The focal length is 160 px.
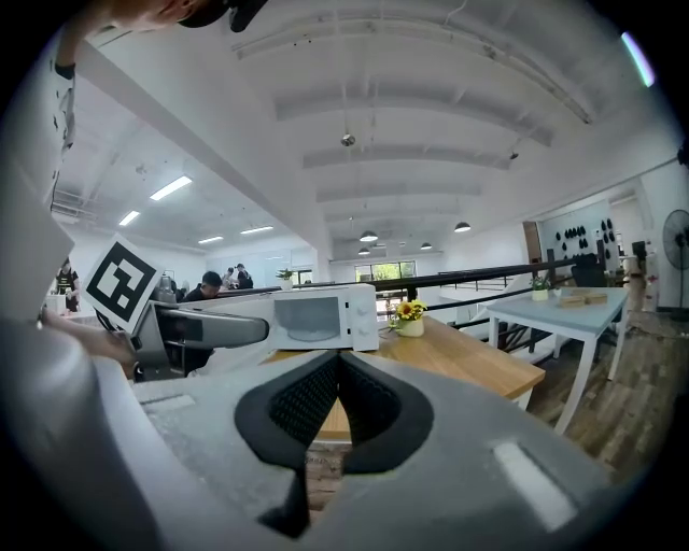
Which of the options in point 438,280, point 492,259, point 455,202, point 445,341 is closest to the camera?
point 445,341

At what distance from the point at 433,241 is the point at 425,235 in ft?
1.385

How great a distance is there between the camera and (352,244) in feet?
21.513

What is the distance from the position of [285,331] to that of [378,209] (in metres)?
5.437

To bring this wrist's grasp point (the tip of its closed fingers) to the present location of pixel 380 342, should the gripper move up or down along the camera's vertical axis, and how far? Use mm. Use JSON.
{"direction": "down", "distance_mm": 242}

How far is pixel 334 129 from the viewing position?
2392mm

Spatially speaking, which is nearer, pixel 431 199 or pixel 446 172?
pixel 446 172

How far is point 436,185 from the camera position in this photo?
4.173 meters

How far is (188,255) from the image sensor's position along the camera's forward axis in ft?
15.522

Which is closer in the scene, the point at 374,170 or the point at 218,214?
the point at 374,170

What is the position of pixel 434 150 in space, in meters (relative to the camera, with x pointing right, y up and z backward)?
(2.096, 2.770, -2.842)

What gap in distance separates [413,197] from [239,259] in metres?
6.407

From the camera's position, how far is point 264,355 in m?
0.551

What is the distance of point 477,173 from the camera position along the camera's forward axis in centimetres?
333.1

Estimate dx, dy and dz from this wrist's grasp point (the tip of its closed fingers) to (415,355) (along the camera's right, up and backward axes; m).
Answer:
(0.263, -0.230, -0.395)

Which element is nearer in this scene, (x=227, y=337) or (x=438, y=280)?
(x=227, y=337)

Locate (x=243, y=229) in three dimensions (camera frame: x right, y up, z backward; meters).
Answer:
(-3.293, 1.503, -5.003)

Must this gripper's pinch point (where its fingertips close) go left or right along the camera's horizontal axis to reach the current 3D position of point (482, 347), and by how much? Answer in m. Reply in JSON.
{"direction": "right", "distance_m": 0.511}

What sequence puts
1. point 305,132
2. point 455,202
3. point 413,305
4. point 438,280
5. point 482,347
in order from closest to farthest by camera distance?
point 482,347, point 413,305, point 438,280, point 305,132, point 455,202

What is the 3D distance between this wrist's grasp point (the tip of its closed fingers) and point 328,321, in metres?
0.760

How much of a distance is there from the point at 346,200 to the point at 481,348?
16.477 ft

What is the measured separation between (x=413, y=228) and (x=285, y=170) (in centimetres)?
527.3

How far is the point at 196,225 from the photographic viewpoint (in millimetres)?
4407

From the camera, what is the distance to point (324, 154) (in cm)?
307.1

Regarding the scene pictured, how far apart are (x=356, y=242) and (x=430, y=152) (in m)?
4.147

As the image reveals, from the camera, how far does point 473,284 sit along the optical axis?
5.410 metres

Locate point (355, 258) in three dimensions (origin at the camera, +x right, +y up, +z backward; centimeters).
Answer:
(60.4, 59.9, -646.1)
